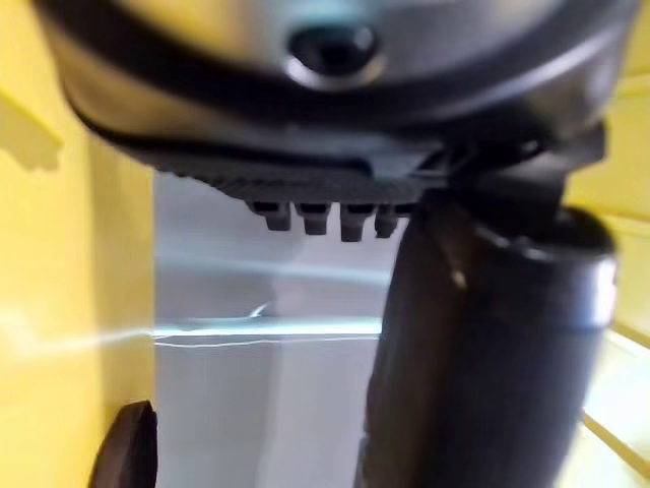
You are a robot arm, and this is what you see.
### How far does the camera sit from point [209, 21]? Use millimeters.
approx. 42 mm

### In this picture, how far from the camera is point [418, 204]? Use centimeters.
approx. 6.4 cm

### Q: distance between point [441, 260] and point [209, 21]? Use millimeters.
approx. 50 mm

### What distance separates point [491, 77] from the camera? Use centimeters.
approx. 4.5 cm

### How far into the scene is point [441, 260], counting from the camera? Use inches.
approx. 2.1 in

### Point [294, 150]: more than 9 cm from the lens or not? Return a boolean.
false

